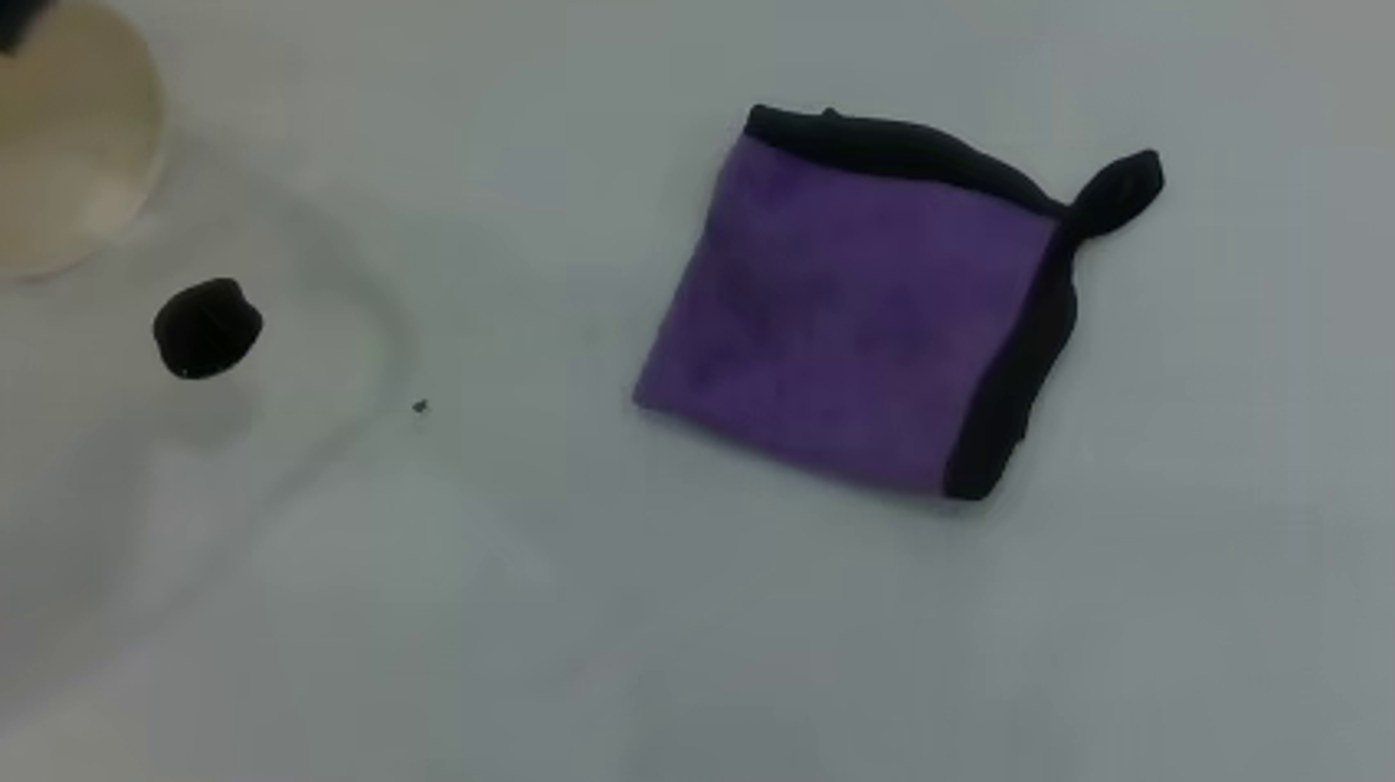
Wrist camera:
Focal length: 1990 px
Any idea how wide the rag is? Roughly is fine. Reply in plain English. The rag has a width of 120 mm.
